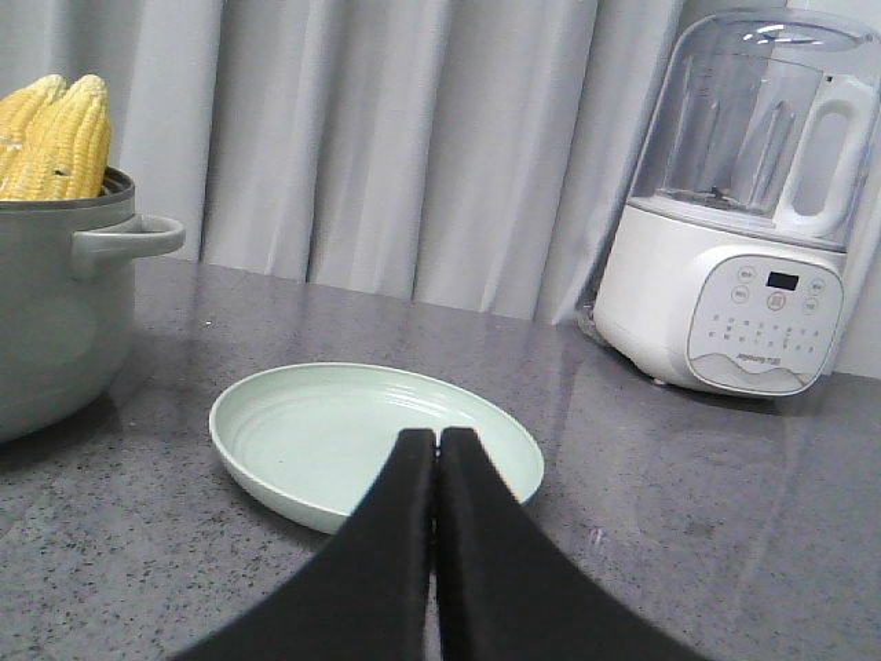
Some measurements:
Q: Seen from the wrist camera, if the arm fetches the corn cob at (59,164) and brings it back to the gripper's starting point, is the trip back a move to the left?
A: no
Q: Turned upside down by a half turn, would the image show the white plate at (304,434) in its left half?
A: no
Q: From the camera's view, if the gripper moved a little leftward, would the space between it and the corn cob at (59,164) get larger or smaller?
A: smaller
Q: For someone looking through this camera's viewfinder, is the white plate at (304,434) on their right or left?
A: left
